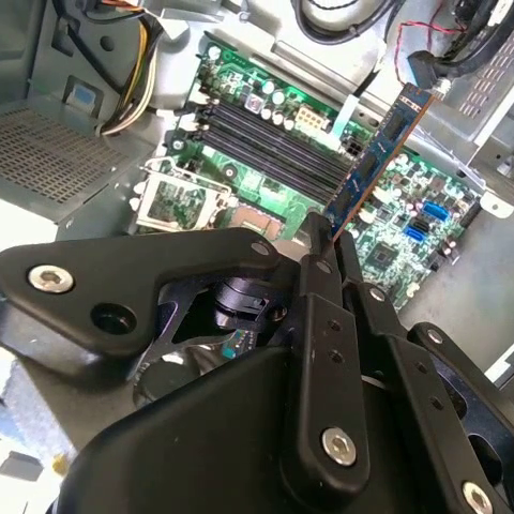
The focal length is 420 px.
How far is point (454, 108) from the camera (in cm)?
23.9
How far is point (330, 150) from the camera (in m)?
0.325
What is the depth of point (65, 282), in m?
0.072
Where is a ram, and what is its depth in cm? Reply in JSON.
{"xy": [378, 161], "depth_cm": 15.3}
